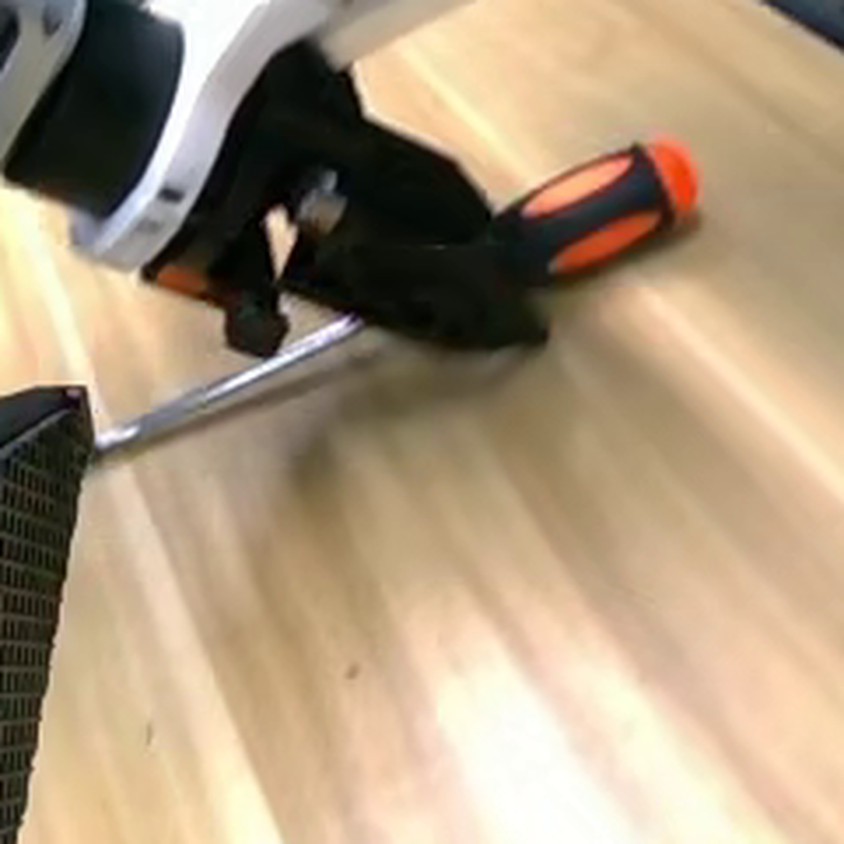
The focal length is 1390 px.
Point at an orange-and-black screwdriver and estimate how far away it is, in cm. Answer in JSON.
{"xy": [614, 204], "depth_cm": 36.5}
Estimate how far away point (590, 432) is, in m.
0.34
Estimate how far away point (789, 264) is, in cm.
35.7
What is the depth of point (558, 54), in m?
0.46
